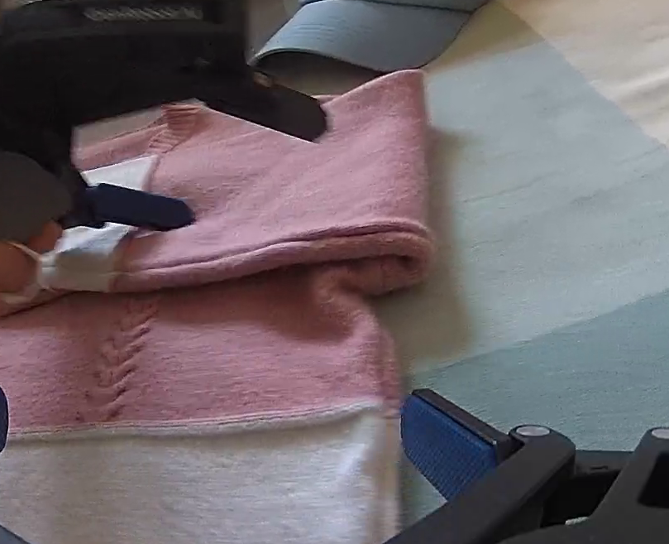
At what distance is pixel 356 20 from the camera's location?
0.410 metres

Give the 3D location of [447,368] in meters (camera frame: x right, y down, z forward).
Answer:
(0.039, 0.032, 0.204)

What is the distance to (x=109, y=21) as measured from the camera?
164mm

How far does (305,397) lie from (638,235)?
145 mm

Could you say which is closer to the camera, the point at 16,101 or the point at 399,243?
the point at 16,101

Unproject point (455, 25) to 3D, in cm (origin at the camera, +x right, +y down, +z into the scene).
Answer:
(9.6, -18.0, 43.0)

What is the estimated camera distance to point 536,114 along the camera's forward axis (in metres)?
0.314

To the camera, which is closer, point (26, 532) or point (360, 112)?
point (26, 532)

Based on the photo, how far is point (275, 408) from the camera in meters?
0.200

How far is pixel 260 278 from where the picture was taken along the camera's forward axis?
0.837 ft

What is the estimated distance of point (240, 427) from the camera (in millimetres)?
199

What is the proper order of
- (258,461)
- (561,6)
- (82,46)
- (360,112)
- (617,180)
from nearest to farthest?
(82,46), (258,461), (617,180), (360,112), (561,6)

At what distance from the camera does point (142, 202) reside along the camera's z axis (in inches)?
11.28

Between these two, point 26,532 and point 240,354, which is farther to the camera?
point 240,354

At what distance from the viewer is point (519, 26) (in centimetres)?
40.9

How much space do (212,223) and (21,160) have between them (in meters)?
0.125

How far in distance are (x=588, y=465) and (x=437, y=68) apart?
1.116 ft

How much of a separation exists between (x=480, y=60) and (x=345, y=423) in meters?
0.282

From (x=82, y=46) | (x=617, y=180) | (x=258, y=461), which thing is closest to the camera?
(x=82, y=46)

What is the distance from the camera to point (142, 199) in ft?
0.943

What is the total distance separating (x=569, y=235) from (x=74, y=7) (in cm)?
19.9

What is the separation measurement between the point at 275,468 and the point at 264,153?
20.3 cm

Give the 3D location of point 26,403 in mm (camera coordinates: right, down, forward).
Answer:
(-127, 57, 232)
